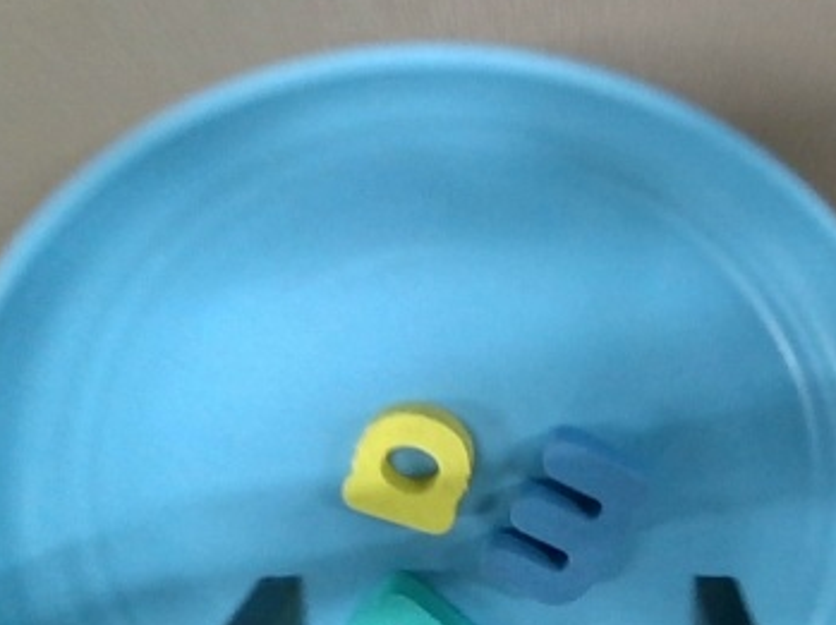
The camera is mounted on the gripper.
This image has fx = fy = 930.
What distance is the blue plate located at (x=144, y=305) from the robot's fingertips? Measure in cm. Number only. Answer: 9.1
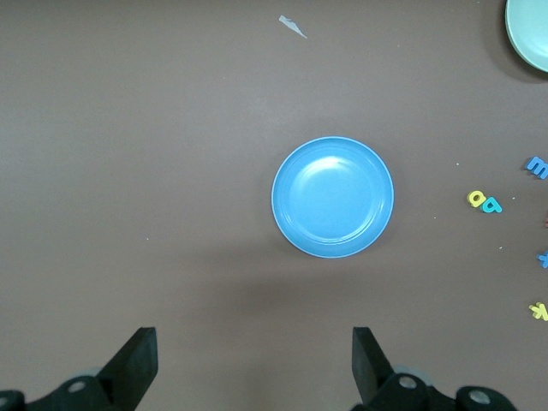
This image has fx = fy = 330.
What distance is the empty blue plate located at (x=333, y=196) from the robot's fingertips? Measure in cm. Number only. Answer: 41.1
